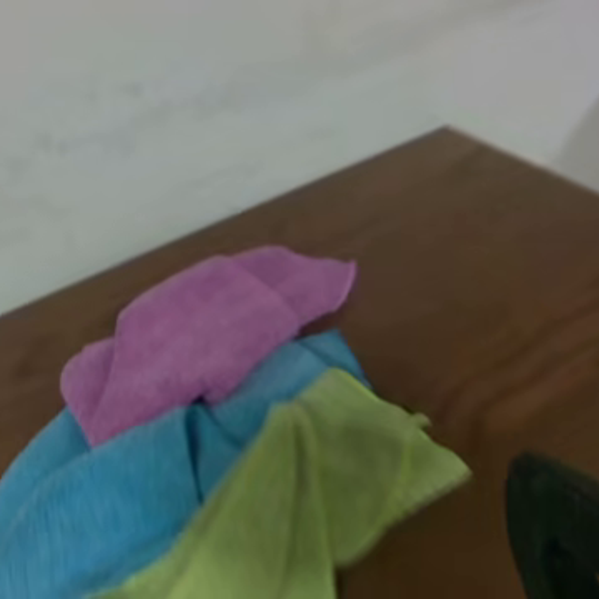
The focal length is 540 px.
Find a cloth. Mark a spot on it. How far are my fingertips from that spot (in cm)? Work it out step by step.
Where the fingertips would meet: pixel (235, 495), depth ≈ 9.5 cm
Cloth: pixel (198, 330), depth ≈ 41.3 cm
Forward = object depth - fingertip depth = 41.3 - 9.5 = 31.8 cm
Right of the fingertips ≈ -2.8 cm
Down from the fingertips ≈ -0.9 cm
Straight-line distance = √(forward² + right² + down²) = √(31.8² + (-2.8)² + (-0.9)²) = 31.9 cm
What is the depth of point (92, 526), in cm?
32.7
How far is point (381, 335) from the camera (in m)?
0.430
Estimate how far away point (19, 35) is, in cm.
43.2
